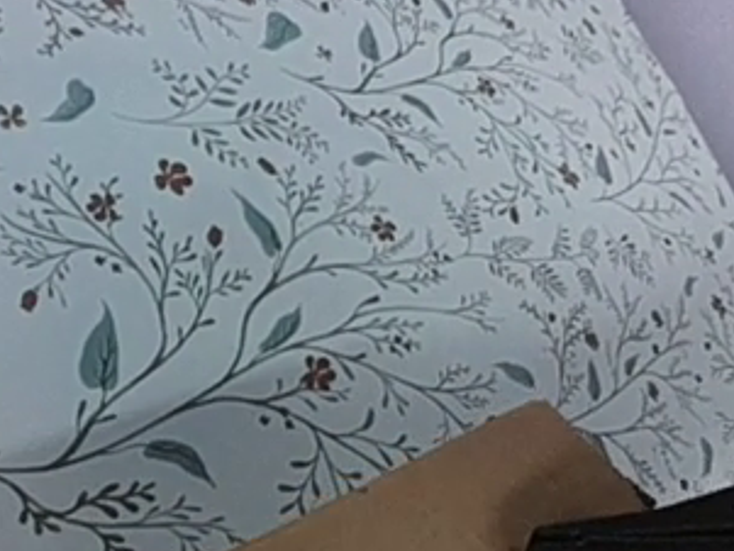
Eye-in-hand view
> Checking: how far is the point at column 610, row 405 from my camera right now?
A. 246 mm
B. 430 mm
B
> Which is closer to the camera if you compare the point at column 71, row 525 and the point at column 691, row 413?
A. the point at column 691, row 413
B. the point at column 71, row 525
B
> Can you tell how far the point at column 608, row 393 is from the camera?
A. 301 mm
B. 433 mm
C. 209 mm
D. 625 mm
B
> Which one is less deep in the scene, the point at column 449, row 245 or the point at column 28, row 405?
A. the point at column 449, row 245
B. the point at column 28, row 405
B
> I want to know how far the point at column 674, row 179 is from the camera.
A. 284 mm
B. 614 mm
B
